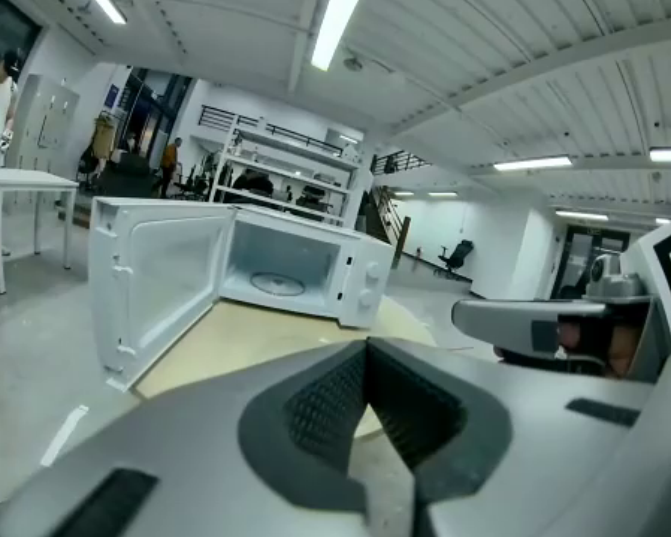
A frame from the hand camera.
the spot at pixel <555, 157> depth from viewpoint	5.9 feet
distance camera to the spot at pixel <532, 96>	4.7 feet
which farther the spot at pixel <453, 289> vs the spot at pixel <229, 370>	The spot at pixel <453, 289>
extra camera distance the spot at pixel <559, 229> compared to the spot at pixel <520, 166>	5.8 feet
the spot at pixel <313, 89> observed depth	9.1 feet
